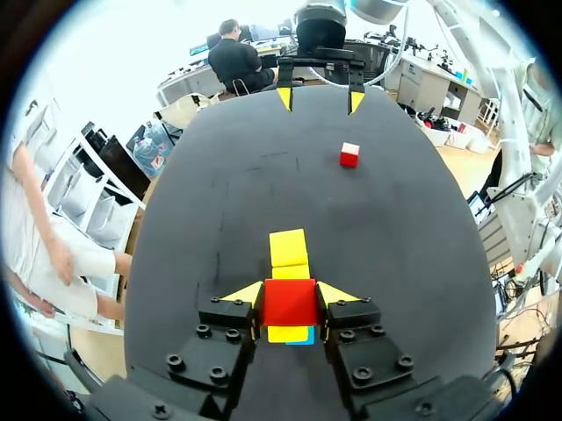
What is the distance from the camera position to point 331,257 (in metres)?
0.236

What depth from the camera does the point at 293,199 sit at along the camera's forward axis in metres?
0.290

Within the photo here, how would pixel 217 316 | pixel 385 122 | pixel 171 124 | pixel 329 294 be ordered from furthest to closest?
pixel 171 124
pixel 385 122
pixel 329 294
pixel 217 316

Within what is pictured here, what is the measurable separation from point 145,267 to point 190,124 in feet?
1.555

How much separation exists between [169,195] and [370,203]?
1.290 ft

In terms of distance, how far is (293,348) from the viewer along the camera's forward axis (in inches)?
7.11

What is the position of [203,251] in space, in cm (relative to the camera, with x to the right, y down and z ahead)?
(-13.4, 5.8, 26.2)

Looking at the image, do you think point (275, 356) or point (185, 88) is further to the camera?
point (185, 88)

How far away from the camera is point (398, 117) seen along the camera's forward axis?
15.38 inches

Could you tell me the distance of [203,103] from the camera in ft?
3.781

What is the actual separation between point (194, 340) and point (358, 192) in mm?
287

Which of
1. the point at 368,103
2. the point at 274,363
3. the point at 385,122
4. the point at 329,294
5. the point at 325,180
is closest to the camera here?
the point at 329,294

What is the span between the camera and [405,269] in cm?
21.0

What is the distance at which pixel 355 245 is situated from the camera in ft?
0.787

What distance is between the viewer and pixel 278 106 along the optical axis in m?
0.465

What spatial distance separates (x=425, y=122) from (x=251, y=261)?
198.5 cm

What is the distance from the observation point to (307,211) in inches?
10.88

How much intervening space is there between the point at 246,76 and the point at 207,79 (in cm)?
164.0

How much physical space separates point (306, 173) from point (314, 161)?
0.032m

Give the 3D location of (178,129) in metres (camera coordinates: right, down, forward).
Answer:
(-1.039, -0.798, 1.375)

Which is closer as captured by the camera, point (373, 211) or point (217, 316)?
point (217, 316)

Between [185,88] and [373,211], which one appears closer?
[373,211]

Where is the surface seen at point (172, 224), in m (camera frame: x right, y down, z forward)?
(-0.218, 0.020, 0.296)
